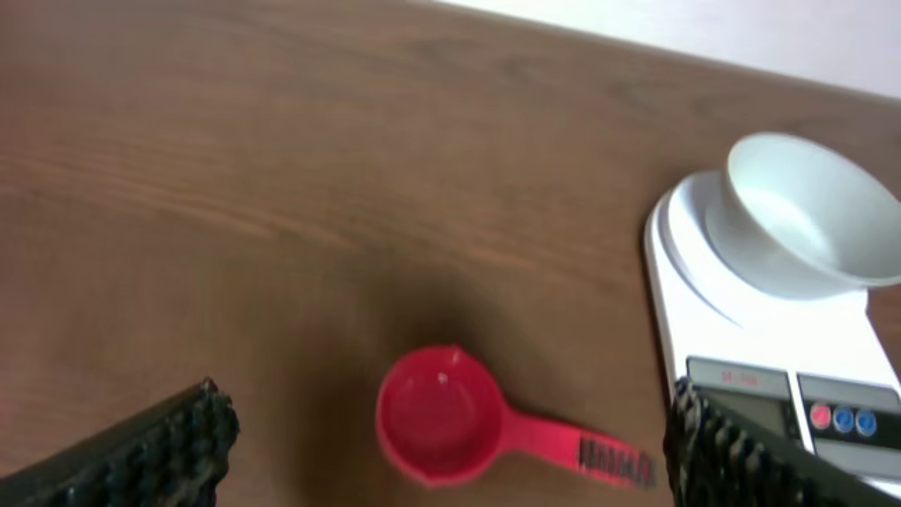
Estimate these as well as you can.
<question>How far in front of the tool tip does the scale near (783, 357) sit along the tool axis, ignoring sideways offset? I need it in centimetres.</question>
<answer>15.4 centimetres</answer>
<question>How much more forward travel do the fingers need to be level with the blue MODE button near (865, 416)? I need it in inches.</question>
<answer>5.1 inches</answer>
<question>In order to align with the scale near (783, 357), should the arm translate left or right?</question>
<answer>Right</answer>
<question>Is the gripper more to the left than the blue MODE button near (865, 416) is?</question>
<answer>Yes</answer>
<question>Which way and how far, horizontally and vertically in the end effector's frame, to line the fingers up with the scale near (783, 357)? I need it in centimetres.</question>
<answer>20.5 centimetres right, 10.9 centimetres down</answer>
